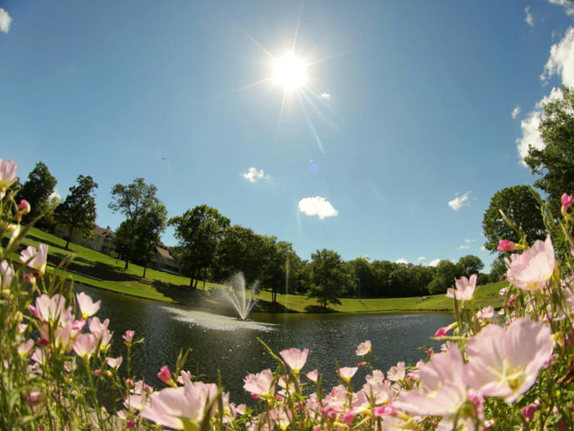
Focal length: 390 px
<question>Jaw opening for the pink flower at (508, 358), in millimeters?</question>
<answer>roughly 55mm</answer>
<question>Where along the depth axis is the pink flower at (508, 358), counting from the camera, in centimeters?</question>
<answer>roughly 21.5cm</answer>
